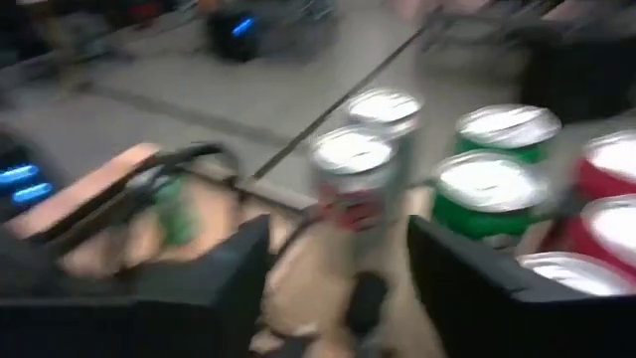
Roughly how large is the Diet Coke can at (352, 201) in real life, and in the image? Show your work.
Physical span ≈ 12.3 cm
Edge pixels: (352, 125), (352, 273)
Span in pixels = 273 - 125 = 148 px
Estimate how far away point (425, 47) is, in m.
2.818
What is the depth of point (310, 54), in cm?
333.9
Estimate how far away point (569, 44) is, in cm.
169.2
